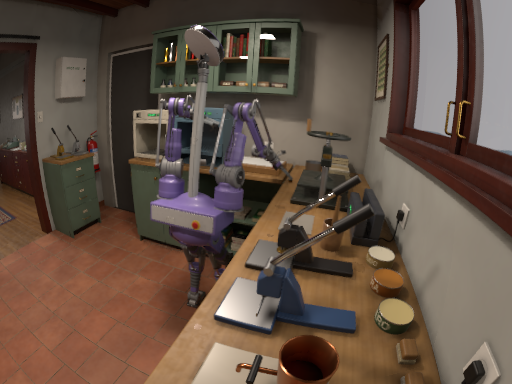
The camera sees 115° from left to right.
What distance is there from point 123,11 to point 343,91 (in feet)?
8.861

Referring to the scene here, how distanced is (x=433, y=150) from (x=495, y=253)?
451 millimetres

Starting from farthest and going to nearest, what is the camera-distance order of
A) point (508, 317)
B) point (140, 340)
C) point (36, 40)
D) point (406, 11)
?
point (36, 40) → point (140, 340) → point (406, 11) → point (508, 317)

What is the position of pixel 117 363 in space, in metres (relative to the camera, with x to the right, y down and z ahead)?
(-0.804, 0.995, 1.088)

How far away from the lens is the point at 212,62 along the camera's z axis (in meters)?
1.164

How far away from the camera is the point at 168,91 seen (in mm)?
2116

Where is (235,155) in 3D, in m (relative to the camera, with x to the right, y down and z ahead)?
(-0.101, -0.179, 1.240)

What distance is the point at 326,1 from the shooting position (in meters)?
1.727

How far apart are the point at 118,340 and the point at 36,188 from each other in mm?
1982

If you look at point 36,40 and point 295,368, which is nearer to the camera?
point 295,368

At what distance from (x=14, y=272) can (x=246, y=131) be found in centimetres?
264.3

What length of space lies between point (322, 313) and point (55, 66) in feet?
10.602

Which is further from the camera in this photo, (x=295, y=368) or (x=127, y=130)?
(x=127, y=130)

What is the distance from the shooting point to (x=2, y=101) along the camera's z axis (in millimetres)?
3580

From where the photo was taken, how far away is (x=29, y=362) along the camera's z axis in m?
0.850

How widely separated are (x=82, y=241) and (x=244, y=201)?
180.1cm

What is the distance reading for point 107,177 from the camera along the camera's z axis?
9.836 feet

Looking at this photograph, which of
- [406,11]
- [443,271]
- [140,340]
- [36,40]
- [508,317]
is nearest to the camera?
[508,317]

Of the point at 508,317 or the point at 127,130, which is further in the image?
the point at 127,130

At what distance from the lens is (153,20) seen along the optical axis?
7.172 ft

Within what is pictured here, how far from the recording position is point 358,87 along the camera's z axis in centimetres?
190.6

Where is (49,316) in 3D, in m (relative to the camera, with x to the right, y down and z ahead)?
(-1.484, 0.895, 1.247)

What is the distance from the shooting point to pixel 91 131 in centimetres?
273.5
